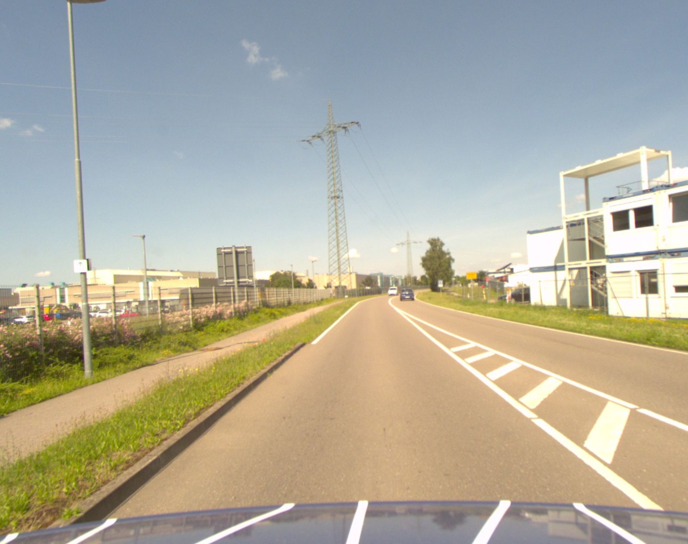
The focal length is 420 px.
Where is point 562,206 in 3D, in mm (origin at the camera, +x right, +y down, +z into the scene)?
(13263, -3927, 24991)

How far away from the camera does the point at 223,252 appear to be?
26.0 m

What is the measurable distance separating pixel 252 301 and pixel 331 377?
17.3 metres

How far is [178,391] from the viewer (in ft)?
20.5

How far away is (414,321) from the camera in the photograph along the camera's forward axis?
19791mm

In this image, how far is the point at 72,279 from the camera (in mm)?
8767

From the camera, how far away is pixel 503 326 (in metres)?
16.0

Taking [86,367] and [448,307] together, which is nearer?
[86,367]

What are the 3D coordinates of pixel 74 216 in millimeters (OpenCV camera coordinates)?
(-5453, -1100, 8879)

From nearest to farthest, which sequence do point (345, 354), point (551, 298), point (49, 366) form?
point (49, 366) → point (345, 354) → point (551, 298)

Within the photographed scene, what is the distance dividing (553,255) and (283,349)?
24252 mm

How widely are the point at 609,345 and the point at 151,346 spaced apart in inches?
497

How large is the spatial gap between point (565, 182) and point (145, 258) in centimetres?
2398

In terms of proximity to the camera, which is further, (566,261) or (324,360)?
(566,261)

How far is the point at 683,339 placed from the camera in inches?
389

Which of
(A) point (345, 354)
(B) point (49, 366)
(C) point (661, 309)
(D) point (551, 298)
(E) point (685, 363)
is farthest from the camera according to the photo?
(D) point (551, 298)

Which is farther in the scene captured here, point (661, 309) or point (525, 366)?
point (661, 309)

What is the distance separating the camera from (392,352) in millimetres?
10638

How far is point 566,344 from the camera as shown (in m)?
10.9

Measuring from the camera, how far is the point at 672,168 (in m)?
21.6

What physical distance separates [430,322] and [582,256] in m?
14.0

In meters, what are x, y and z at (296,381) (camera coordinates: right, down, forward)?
(-0.88, 2.07, 7.83)

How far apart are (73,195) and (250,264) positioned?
1742 centimetres
